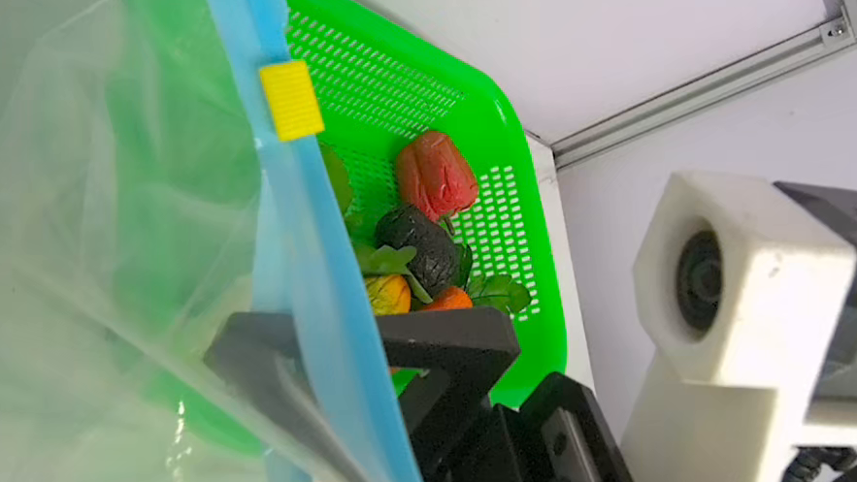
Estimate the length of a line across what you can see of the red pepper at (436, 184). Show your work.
Actual span: about 6.9 cm
Opposite edges: (409, 145), (456, 212)
Apparent span = sqrt((456 - 409)^2 + (212 - 145)^2) = 82 px
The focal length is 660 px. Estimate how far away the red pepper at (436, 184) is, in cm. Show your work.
Distance from the camera = focal length * actual span / apparent span = 660 * 6.9 / 82 = 55.5 cm
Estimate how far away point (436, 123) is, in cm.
59.3
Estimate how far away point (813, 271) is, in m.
0.106
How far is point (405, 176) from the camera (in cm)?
57.2
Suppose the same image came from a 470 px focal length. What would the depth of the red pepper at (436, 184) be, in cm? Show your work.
Distance from the camera = focal length * actual span / apparent span = 470 * 6.9 / 82 = 39.5 cm
